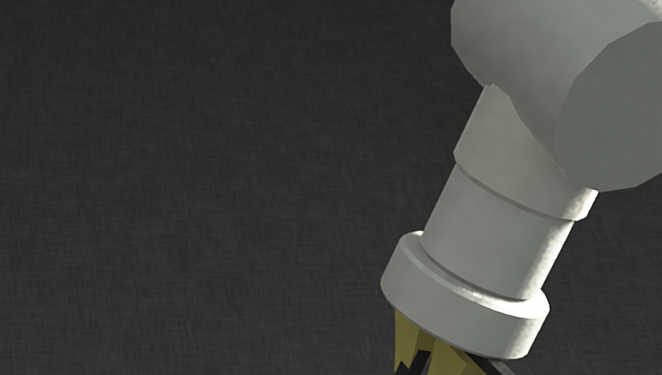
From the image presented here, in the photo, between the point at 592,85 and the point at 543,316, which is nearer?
the point at 592,85

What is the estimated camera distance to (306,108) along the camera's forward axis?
11.290ft

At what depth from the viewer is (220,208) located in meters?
3.100

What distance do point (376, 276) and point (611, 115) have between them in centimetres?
228.9

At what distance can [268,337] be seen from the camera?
2.801 m

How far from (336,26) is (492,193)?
9.987 feet

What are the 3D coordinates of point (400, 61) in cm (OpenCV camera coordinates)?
(15.7, -28.7, 366.6)

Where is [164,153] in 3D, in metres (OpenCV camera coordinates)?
(-0.334, -0.068, 3.228)

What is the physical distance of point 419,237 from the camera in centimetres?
79.4

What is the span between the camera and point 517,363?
2.835 m

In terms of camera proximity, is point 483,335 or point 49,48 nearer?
point 483,335

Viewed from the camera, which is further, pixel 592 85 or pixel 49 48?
pixel 49 48

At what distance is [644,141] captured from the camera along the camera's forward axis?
72.8cm

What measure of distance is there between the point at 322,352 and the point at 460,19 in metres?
2.063

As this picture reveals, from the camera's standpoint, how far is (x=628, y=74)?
0.699m

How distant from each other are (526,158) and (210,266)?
224.0cm

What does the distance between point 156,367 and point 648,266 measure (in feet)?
3.344

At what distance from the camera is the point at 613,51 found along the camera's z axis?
68.7 centimetres

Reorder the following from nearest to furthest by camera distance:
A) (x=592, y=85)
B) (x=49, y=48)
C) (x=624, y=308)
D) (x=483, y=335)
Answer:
(x=592, y=85)
(x=483, y=335)
(x=624, y=308)
(x=49, y=48)

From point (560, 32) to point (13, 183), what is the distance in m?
2.476

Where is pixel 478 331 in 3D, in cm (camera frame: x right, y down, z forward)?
(6.9, 6.7, 75.0)

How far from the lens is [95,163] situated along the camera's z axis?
316.6 centimetres

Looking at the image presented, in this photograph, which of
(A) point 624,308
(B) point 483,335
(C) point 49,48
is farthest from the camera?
(C) point 49,48
